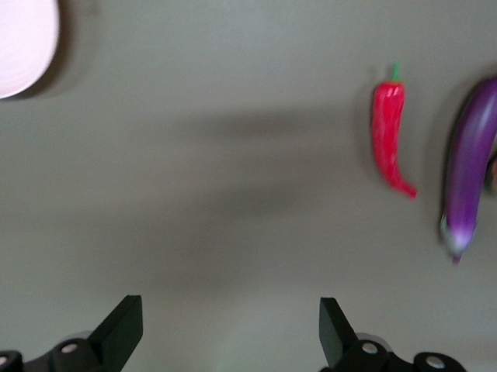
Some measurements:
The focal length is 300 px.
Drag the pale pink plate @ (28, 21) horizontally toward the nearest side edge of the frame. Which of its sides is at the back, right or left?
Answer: right
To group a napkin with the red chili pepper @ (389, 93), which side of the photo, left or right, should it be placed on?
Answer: right
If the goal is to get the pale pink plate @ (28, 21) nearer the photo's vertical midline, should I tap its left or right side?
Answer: left
